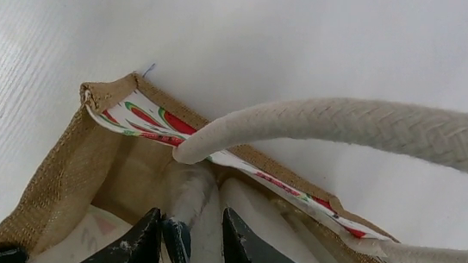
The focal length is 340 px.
<question>gap between jaw tips and the bag at pixel (62, 181)?</question>
<answer>about 7.7 cm</answer>
